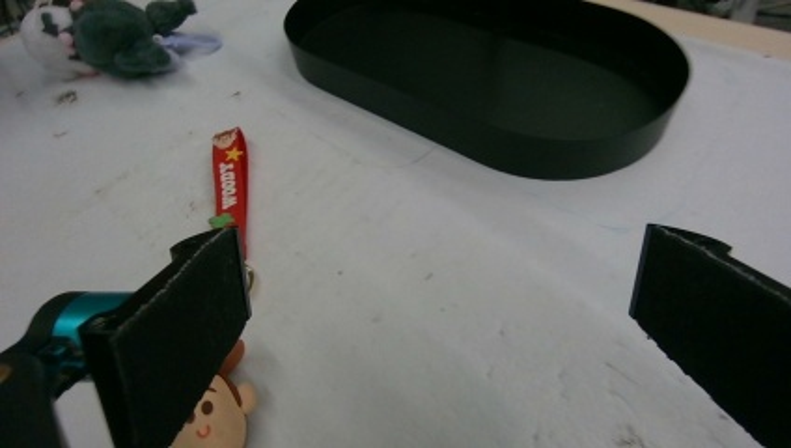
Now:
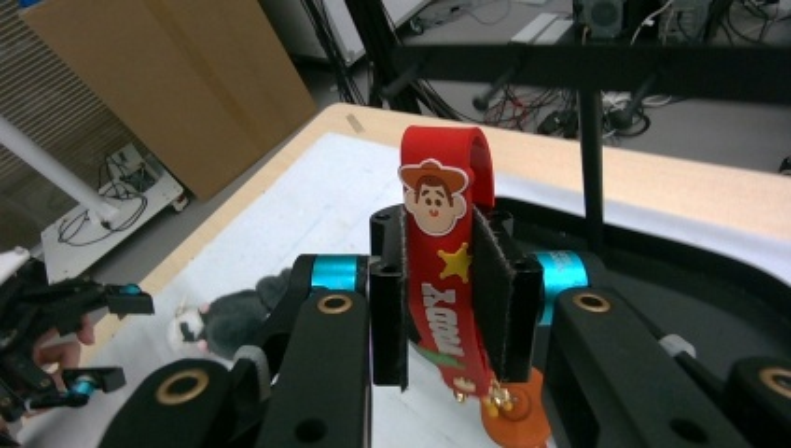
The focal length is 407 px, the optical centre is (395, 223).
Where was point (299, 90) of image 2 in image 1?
out of view
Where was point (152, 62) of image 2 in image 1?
out of view
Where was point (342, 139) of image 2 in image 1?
out of view
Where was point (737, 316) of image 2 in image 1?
[609, 70]
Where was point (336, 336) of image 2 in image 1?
on the gripper
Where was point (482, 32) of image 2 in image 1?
out of view
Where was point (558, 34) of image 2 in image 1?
out of view
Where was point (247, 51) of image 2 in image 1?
out of view
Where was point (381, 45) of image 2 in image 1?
out of view
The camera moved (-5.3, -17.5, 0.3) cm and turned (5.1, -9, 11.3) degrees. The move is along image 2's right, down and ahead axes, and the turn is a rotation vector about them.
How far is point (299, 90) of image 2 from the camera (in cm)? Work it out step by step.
Same point in image 1: out of view, so can't triangulate
Depth by eye ≈ 200.5 cm
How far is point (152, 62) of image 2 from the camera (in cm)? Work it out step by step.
Same point in image 1: out of view, so can't triangulate
Depth by eye ≈ 153.5 cm
